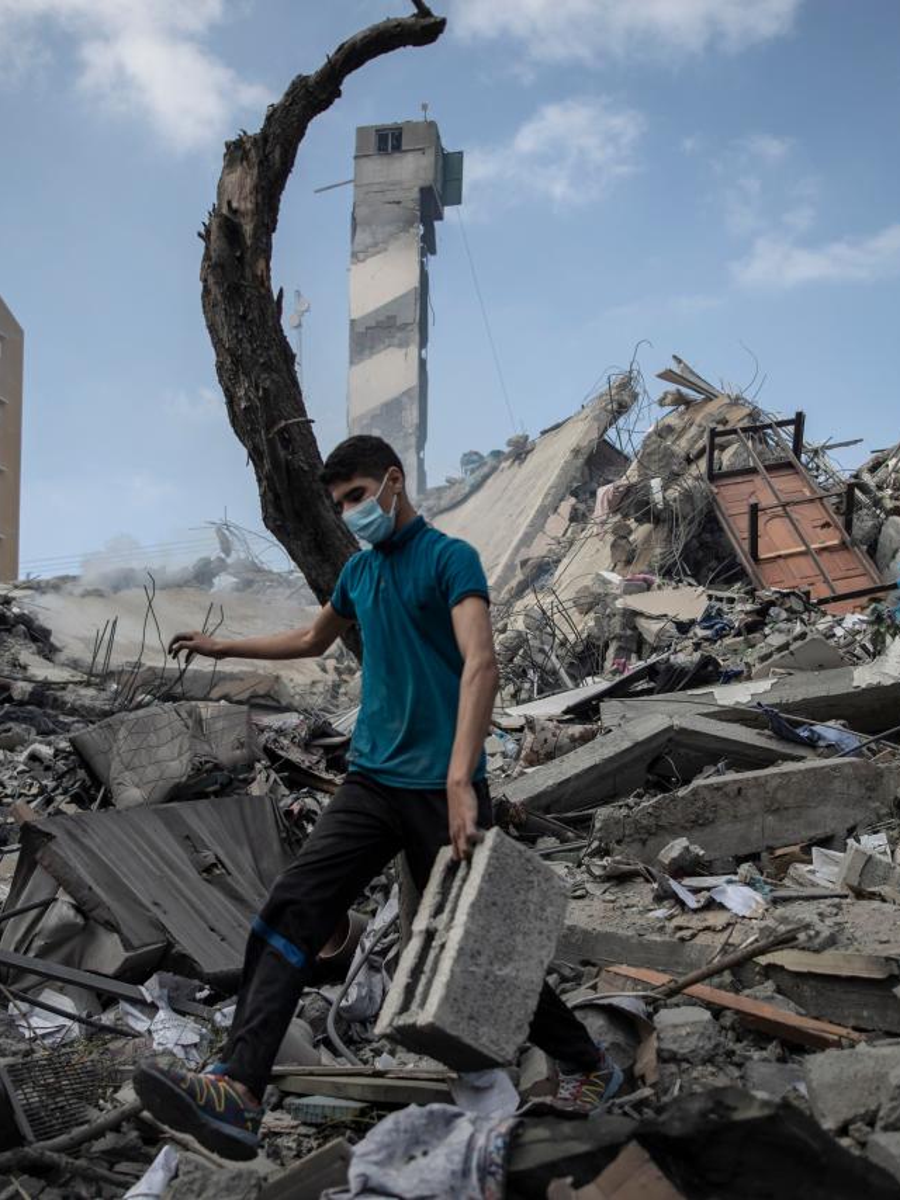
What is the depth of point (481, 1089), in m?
2.588
